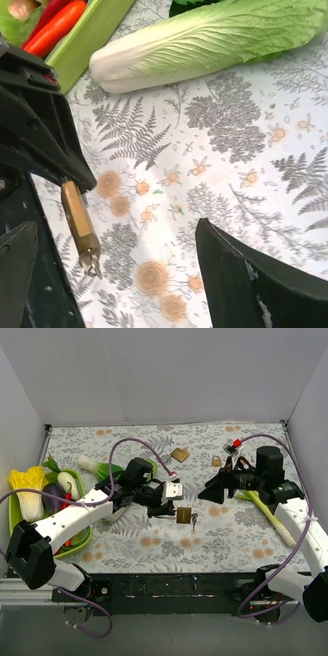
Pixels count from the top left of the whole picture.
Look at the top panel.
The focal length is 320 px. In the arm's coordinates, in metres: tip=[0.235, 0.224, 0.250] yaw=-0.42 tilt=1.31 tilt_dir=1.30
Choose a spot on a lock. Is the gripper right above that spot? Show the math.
Lock: at (76, 216)
Going straight down, the gripper lands at: (227, 281)
Gap right in the image ~ -0.057 m
Gap up in the image ~ 0.026 m
Image right, in the arm's axes = (cos(yaw), sin(yaw)) = (cos(-0.42), sin(-0.42)) = (0.913, -0.408)
Image up, in the arm's axes = (-sin(yaw), cos(yaw)) = (0.408, 0.913)
Move = gap right * image right + gap up * image up = -0.057 * (0.913, -0.408) + 0.026 * (0.408, 0.913) = (-0.041, 0.047) m
New position = tip + move = (0.235, 0.224) + (-0.041, 0.047) = (0.194, 0.271) m
Length of the move = sqrt((-0.041)**2 + 0.047**2) = 0.062 m
Lined up (within 0.02 m)? 0.062 >= 0.02, so no
